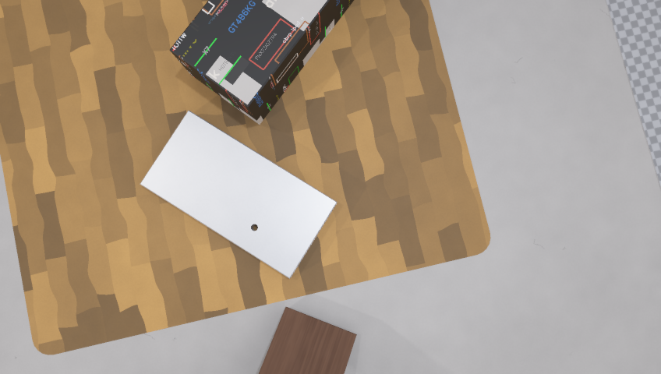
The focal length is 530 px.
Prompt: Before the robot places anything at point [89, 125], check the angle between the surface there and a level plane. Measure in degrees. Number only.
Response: 0

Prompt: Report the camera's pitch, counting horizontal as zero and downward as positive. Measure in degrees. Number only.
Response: 84

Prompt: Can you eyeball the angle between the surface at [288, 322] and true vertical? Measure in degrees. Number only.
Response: 64

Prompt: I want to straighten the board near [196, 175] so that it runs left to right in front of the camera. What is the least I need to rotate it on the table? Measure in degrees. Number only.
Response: 32

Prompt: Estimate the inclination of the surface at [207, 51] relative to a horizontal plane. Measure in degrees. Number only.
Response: 0

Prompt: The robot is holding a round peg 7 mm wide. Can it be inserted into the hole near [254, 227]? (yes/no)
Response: no

